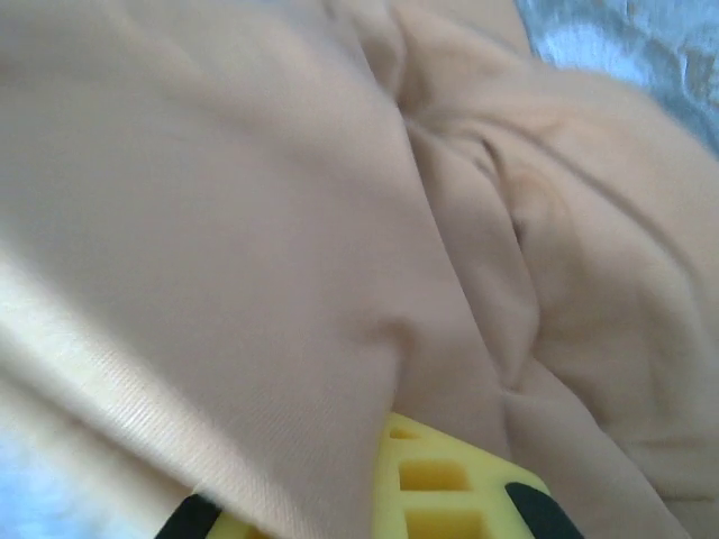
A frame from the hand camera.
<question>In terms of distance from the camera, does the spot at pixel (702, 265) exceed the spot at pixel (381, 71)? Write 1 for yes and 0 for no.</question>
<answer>0</answer>
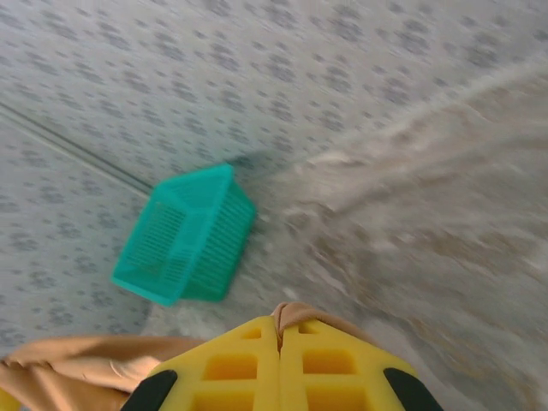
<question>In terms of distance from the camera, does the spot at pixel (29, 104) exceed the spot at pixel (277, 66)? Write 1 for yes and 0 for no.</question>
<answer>1</answer>
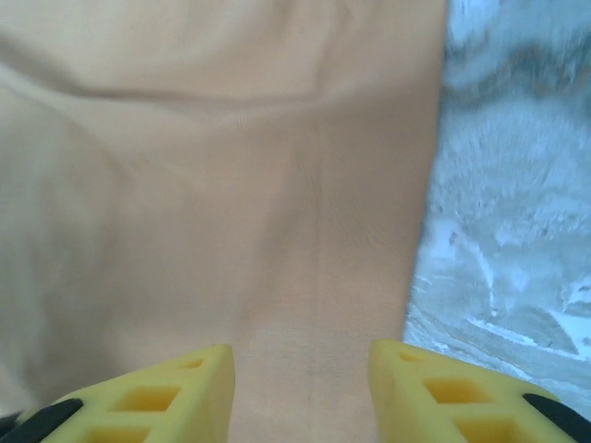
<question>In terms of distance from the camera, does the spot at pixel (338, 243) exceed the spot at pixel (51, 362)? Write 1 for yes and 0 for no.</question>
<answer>0</answer>
